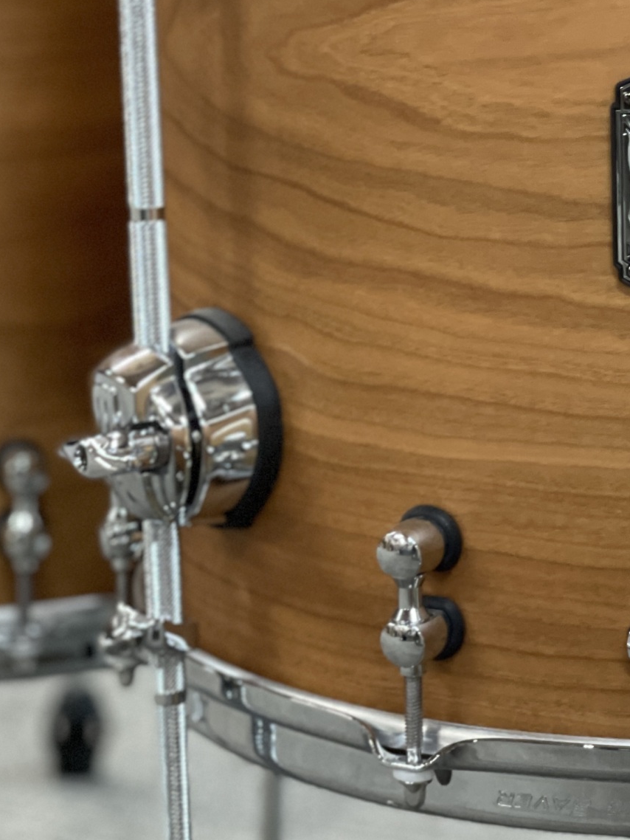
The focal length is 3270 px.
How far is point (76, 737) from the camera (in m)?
1.72
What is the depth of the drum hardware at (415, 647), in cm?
92.8
